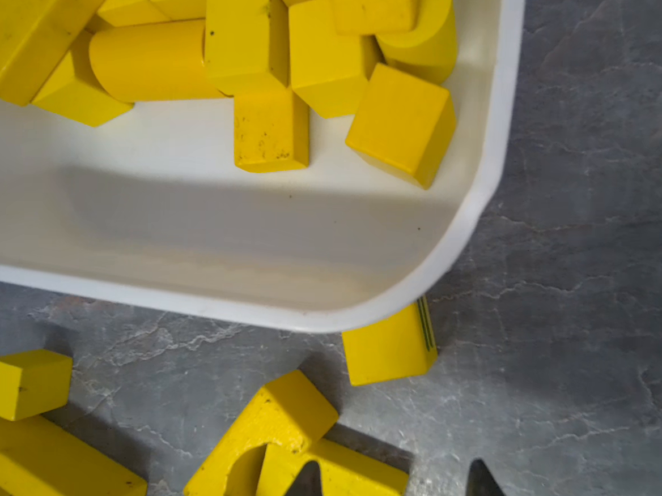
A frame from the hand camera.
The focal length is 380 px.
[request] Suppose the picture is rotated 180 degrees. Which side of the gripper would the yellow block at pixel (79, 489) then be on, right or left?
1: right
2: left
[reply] 1
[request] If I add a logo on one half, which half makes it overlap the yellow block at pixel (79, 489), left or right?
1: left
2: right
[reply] 1
